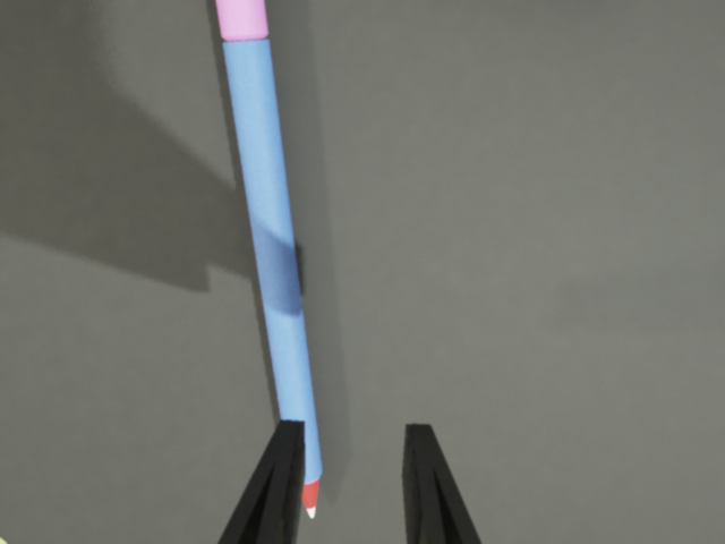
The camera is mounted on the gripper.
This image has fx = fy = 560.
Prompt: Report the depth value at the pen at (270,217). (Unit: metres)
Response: 0.111 metres

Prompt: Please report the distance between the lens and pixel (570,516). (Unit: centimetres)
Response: 15.3 centimetres

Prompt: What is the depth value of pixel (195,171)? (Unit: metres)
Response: 0.115 metres

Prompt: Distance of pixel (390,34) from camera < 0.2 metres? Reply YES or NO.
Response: YES

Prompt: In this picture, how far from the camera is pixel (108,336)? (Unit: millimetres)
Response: 131 millimetres

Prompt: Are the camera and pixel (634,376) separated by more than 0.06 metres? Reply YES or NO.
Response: YES

